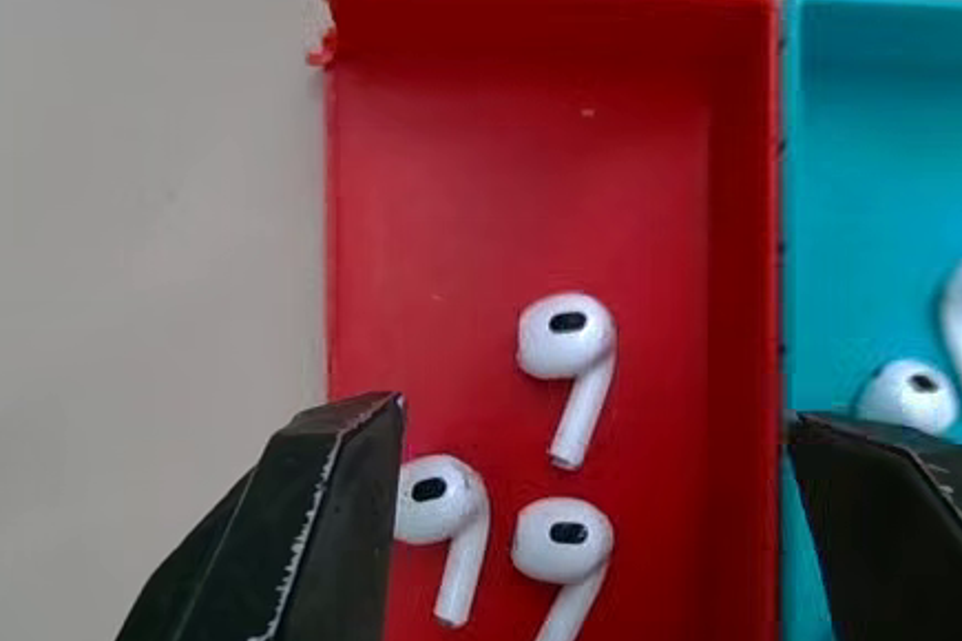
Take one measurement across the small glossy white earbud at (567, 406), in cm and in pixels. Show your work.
True span ≈ 2.8 cm
Edges: (567, 295), (567, 467)
Apparent span = 467 - 295 = 172 px
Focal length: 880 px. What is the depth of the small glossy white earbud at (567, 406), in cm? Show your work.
Distance from the camera = focal length · true span / apparent span = 880 · 2.8 / 172 = 14.3 cm
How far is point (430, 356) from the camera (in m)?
0.147
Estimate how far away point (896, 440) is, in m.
0.082
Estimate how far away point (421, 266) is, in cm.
14.7
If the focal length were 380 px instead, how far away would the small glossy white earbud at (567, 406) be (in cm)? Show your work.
Distance from the camera = focal length · true span / apparent span = 380 · 2.8 / 172 = 6.2 cm
